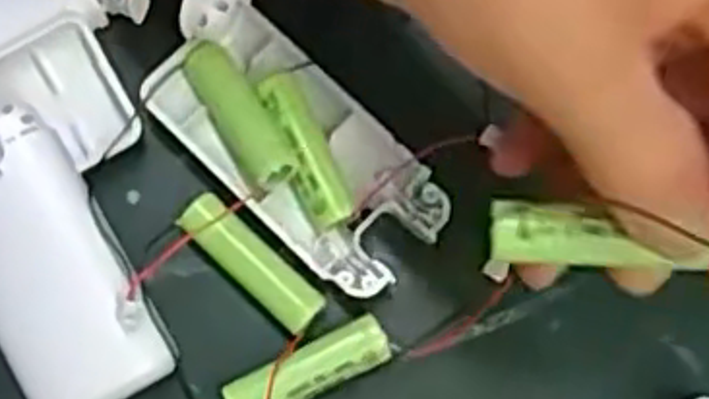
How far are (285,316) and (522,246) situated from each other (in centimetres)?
9.4

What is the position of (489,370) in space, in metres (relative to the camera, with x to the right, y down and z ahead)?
(0.039, 0.050, 0.336)

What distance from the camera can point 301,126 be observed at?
1.112 feet

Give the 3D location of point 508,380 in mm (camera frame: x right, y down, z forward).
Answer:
(45, 53, 335)

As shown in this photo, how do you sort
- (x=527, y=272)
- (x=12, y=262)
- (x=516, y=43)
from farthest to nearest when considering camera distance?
1. (x=12, y=262)
2. (x=527, y=272)
3. (x=516, y=43)

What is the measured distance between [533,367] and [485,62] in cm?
12.9

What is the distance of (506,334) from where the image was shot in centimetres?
33.7

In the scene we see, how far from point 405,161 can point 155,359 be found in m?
0.093

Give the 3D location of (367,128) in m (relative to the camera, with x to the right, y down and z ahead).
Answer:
(0.004, -0.021, 0.340)

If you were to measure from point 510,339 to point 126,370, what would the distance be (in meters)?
0.112

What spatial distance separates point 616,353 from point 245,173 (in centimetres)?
12.1

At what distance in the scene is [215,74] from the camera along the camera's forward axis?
34.2 cm

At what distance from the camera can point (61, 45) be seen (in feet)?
1.136

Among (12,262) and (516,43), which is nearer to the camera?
(516,43)

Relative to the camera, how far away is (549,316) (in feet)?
1.111

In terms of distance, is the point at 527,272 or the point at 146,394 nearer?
the point at 527,272

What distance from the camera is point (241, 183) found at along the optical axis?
0.333 m

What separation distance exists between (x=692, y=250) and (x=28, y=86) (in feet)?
0.669

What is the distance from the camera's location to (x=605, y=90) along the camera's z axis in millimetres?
222

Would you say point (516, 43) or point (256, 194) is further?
point (256, 194)

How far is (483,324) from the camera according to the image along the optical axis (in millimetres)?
337

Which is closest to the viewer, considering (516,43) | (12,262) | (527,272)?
(516,43)

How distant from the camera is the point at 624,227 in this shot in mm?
253
